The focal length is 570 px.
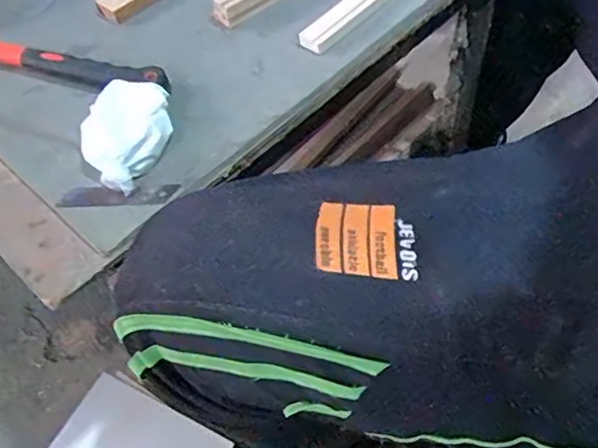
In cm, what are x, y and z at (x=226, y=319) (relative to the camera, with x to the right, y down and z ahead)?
(-4.0, 5.2, 30.9)

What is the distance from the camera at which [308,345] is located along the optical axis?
297 mm

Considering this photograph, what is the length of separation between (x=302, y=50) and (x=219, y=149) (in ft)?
0.418

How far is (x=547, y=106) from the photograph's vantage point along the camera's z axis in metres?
1.079

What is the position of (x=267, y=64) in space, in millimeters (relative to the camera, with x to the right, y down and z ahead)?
(-26, -136, 483)

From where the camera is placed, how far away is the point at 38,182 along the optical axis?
434 millimetres

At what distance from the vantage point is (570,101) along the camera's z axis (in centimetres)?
107.9

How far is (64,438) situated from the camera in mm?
661

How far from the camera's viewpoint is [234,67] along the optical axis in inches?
18.87

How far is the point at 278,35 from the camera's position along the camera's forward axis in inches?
19.92

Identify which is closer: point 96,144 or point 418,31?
point 96,144

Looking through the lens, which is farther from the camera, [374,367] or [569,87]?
[569,87]

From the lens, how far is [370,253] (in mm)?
297

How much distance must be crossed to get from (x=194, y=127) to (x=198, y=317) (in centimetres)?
18.3

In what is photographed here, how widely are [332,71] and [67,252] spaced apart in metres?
0.250

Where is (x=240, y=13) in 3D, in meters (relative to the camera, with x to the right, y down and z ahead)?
(-0.053, -0.190, 0.513)

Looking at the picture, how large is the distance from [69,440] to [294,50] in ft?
1.671

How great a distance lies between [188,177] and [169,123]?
0.169ft

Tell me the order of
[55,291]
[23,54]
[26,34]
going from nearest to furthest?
[55,291] → [23,54] → [26,34]

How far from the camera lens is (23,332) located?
0.904 metres

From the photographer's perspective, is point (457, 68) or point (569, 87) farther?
point (569, 87)

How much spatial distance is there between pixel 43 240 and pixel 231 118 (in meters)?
0.166

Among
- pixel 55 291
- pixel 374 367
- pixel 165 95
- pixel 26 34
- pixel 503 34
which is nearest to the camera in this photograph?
pixel 374 367
